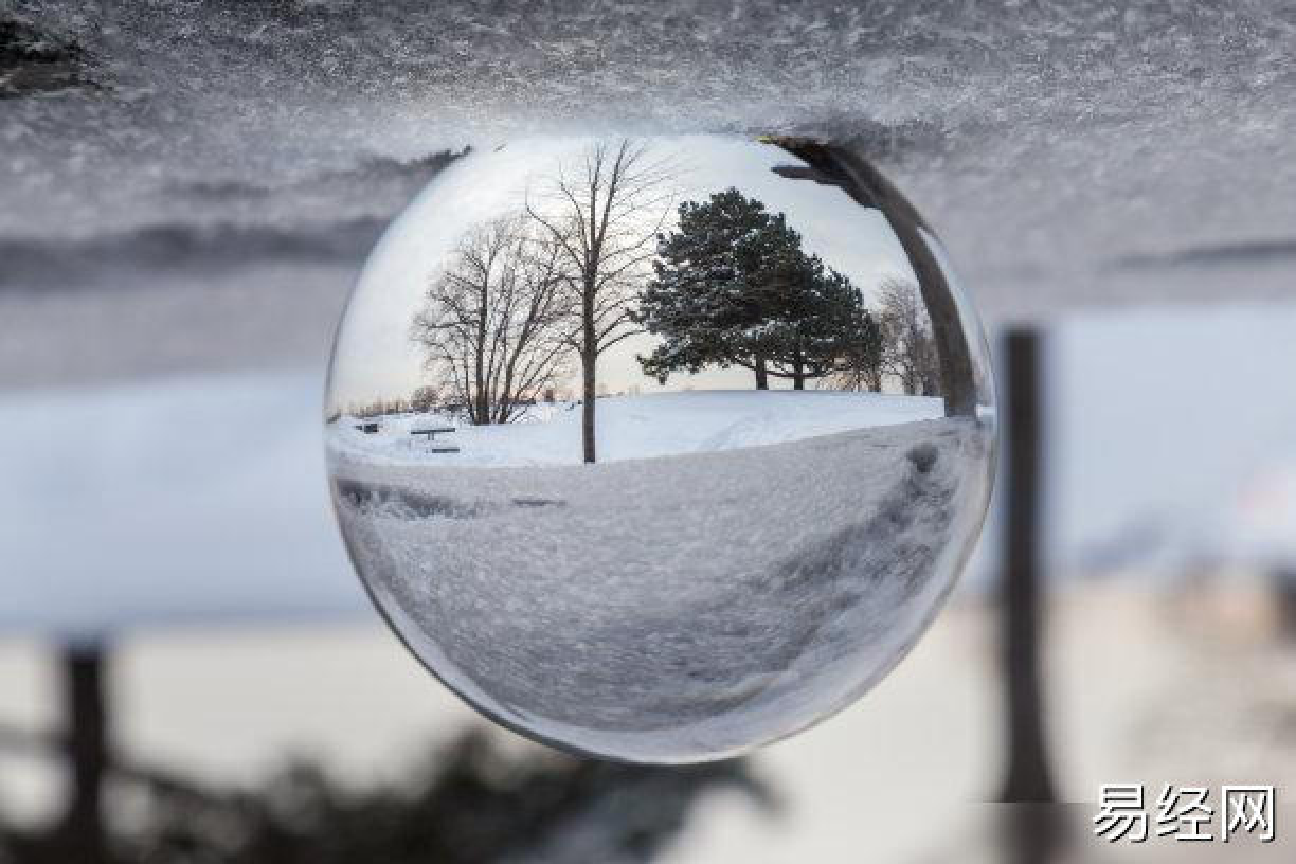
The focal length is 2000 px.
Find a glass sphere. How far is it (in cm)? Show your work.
Location: (657, 435)
Endpoints: (327, 441), (994, 435)
Size in pixels = sqrt((994 - 327)^2 + (441 - 435)^2) = 667 px
Actual size ≈ 8.0 cm
Depth = focal length * actual size / size in pixels = 2000 * 8.0 / 667 = 24.0 cm
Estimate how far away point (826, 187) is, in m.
0.244
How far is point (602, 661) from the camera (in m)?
0.242
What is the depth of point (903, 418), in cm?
24.4
